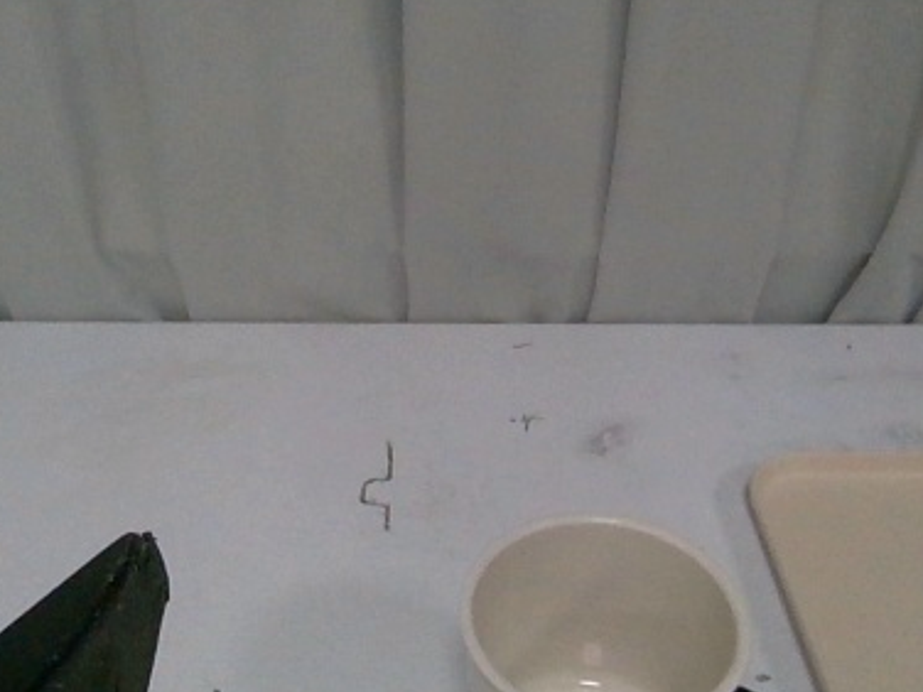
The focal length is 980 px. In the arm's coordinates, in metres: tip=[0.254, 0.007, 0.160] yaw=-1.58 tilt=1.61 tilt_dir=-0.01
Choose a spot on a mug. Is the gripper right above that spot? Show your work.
Mug: pixel (605, 629)
Spot straight below the gripper: below the picture
Gap right in the picture ≈ 0.054 m
Gap up in the picture ≈ 0.201 m
Picture right, in the arm's axes = (cos(yaw), sin(yaw)) = (cos(-1.58), sin(-1.58)) = (-0.009, -1.000)
Picture up, in the arm's axes = (-sin(yaw), cos(yaw)) = (1.000, -0.009)
Move = gap right · picture right + gap up · picture up = 0.054 · (-0.009, -1.000) + 0.201 · (1.000, -0.009) = (0.201, -0.056) m
Goal = tip + move = (0.254, 0.007) + (0.201, -0.056) = (0.455, -0.049) m
Distance to move = √(0.201² + (-0.056)²) = 0.209 m
Lined up (within 0.02 m)? 0.209 ≥ 0.02, so no
